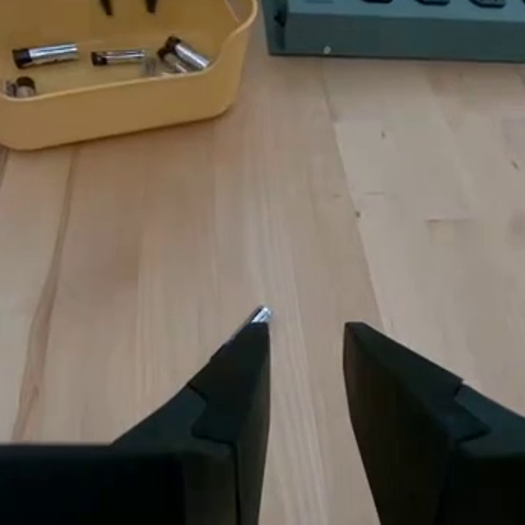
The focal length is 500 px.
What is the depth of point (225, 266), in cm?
30.0
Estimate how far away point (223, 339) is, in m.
0.273
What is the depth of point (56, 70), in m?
0.390
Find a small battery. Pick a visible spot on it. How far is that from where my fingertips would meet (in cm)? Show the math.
Where the fingertips would meet: at (310, 339), depth ≈ 10.9 cm
Small battery: at (52, 53), depth ≈ 38.7 cm
Ahead = object depth − fingertip depth = 38.7 − 10.9 = 27.8 cm
Right of the fingertips ≈ -17.6 cm
Down from the fingertips ≈ -17.7 cm
Straight-line distance = √(ahead² + right² + down²) = √(27.8² + (-17.6)² + (-17.7)²) = 37.4 cm
